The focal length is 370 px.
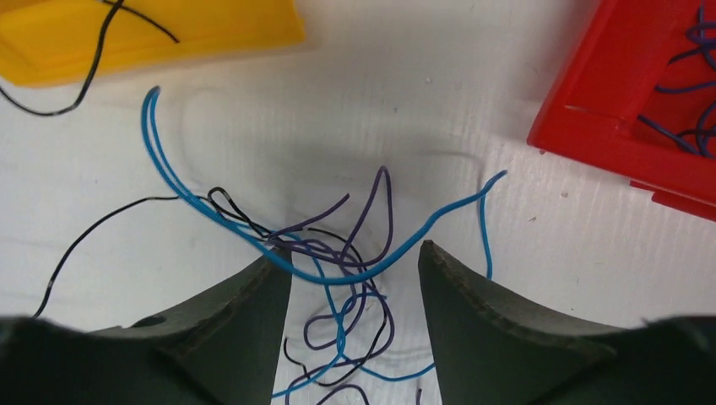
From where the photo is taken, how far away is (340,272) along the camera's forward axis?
0.593 ft

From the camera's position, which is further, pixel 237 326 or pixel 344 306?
pixel 344 306

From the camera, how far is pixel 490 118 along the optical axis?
158 millimetres

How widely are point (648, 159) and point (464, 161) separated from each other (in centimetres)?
7.0

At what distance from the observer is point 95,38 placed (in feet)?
0.431

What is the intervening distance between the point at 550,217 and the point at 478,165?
1.59 inches

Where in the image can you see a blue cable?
(339, 280)

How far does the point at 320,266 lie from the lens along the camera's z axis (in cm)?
18.1

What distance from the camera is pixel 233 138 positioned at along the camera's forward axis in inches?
6.82

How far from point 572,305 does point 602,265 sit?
2.3cm

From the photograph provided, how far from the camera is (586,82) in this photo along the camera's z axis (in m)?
0.119

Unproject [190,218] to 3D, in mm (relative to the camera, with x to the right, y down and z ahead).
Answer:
(-85, 7, 184)

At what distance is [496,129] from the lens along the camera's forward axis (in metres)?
0.159

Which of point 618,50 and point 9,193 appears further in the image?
point 9,193

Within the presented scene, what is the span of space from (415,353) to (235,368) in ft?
0.412

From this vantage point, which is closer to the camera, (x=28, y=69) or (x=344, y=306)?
(x=28, y=69)

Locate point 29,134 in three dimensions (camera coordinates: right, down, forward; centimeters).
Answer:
(-16.9, -3.7, 18.5)

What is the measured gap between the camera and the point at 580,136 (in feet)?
0.385
